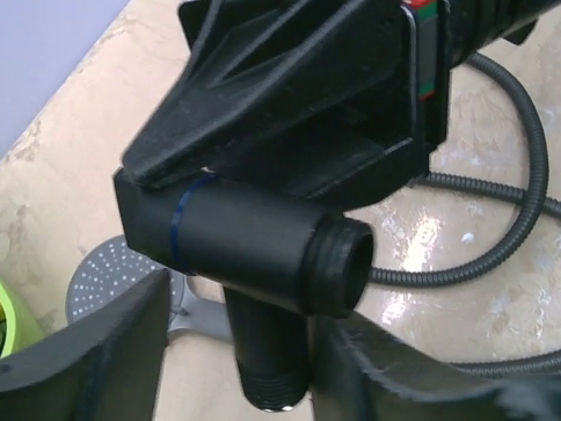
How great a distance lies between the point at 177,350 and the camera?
0.40 m

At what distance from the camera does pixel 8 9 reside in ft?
1.86

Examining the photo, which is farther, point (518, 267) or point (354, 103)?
point (518, 267)

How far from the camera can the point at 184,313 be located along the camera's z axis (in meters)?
0.39

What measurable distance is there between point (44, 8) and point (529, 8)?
25.08 inches

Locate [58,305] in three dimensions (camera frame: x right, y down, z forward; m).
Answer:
(-0.231, 0.099, 0.458)

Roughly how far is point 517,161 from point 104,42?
1.944 feet

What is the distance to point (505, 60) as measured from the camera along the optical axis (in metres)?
0.46

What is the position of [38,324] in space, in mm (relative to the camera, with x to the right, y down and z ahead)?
(-243, 114, 441)

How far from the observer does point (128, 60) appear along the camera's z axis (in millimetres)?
638

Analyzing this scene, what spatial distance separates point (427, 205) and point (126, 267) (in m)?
0.28

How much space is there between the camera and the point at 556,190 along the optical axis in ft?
1.25

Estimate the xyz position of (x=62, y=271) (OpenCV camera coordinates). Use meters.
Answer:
(-0.238, 0.067, 0.479)

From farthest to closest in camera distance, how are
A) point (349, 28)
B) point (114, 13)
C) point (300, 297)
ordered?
point (114, 13) → point (349, 28) → point (300, 297)

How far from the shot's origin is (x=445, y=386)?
0.214 ft

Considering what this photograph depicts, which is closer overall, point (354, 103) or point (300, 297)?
point (300, 297)

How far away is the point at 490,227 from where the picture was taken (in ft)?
1.24

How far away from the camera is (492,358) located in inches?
13.04

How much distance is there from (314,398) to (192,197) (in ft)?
0.20

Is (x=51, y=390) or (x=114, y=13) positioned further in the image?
(x=114, y=13)

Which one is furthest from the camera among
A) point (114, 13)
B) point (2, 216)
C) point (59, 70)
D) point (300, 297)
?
point (114, 13)

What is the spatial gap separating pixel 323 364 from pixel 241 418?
0.29 meters
